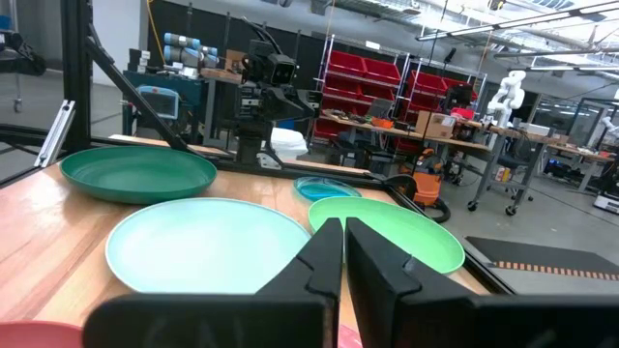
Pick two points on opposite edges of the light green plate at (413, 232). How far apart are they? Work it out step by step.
True span: about 25.5 cm
Edge pixels: (314, 204), (463, 254)
Span in the image = sqrt((463 - 314)^2 + (254 - 204)^2) = 157 px
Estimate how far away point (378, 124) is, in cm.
355.6
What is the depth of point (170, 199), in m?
0.496
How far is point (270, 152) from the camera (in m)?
0.768
